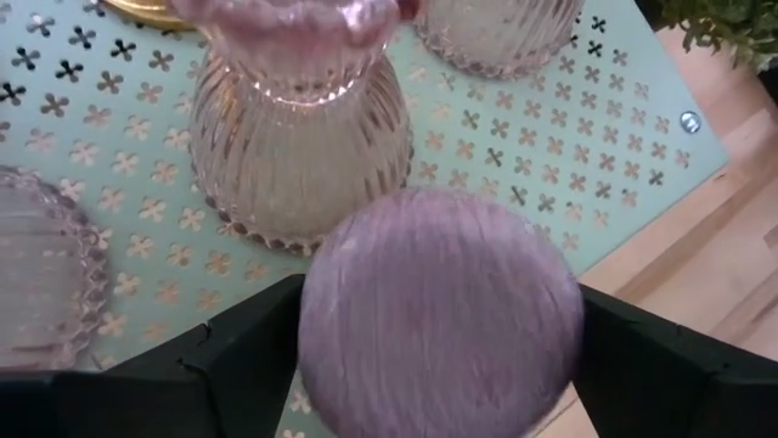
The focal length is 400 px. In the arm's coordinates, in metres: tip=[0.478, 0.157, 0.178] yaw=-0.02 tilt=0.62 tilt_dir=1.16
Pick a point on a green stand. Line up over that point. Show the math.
Green stand: pixel (584, 183)
Going straight down, the gripper lands at: (428, 291)
Gap right in the picture ≈ 0.066 m
Gap up in the picture ≈ 0.040 m
Picture right, in the arm's axes = (cos(yaw), sin(yaw)) = (cos(-0.02), sin(-0.02)) = (1.000, -0.020)
Picture up, in the arm's axes = (-sin(yaw), cos(yaw)) = (0.020, 1.000)
Move = gap right × picture right + gap up × picture up = 0.066 × (1.000, -0.020) + 0.040 × (0.020, 1.000) = (0.067, 0.039) m
Target = tip + move = (0.478, 0.157) + (0.067, 0.039) = (0.545, 0.196) m
Distance to move = √(0.067² + 0.039²) = 0.078 m
Lined up to begin with (within 0.02 m)? 0.078 ≥ 0.02, so no
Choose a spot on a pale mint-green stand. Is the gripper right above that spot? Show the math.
Pale mint-green stand: pixel (571, 158)
Going straight down, the gripper lands at: (428, 291)
Gap right in the picture ≈ 0.061 m
Gap up in the picture ≈ 0.048 m
Picture right, in the arm's axes = (cos(yaw), sin(yaw)) = (cos(-0.02), sin(-0.02)) = (1.000, -0.020)
Picture up, in the arm's axes = (-sin(yaw), cos(yaw)) = (0.020, 1.000)
Move = gap right × picture right + gap up × picture up = 0.061 × (1.000, -0.020) + 0.048 × (0.020, 1.000) = (0.062, 0.047) m
Target = tip + move = (0.478, 0.157) + (0.062, 0.047) = (0.540, 0.204) m
Distance to move = √(0.062² + 0.047²) = 0.078 m
Lined up (within 0.02 m)? 0.078 ≥ 0.02, so no
